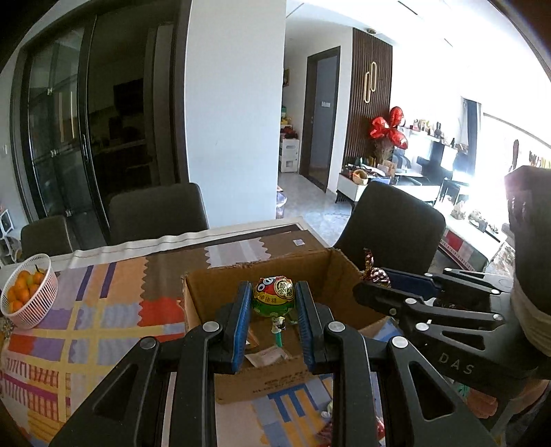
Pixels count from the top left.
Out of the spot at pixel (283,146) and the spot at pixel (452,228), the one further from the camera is the spot at pixel (283,146).
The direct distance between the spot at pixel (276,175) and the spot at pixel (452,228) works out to 5.5 ft.
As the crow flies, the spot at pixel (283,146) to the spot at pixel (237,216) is 7.7 ft.
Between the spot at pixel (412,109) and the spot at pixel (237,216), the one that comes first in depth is the spot at pixel (237,216).
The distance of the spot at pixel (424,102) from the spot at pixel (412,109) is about 1.3 ft.
